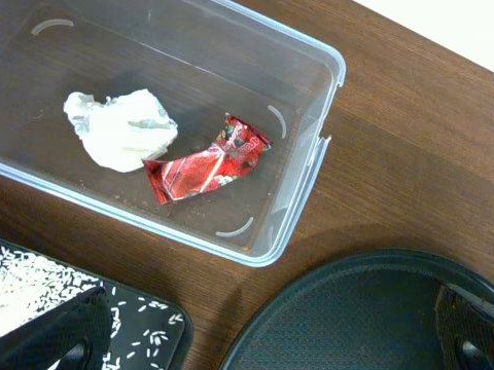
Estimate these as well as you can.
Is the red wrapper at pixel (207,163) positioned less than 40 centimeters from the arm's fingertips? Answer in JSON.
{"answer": true}
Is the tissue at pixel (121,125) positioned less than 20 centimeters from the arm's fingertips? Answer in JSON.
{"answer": false}
